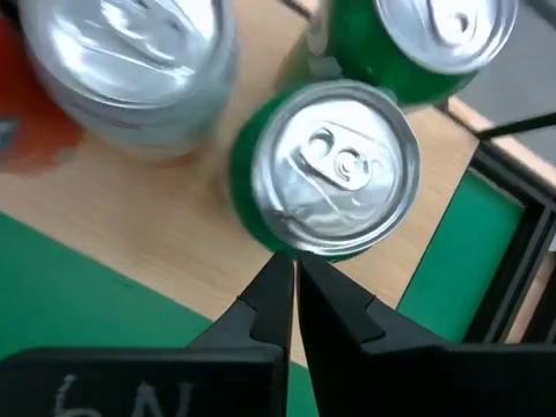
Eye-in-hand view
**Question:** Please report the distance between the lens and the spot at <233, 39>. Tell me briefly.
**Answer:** 11.4 cm from the camera.

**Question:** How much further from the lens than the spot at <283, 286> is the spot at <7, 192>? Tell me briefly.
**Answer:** 12.6 cm farther.

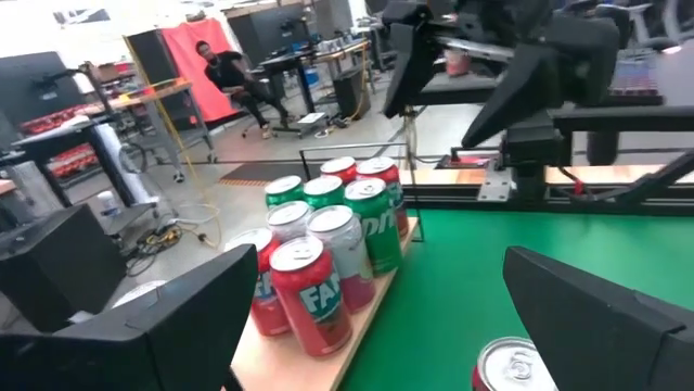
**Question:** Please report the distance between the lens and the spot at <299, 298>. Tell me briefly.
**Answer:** 33.7 cm from the camera.

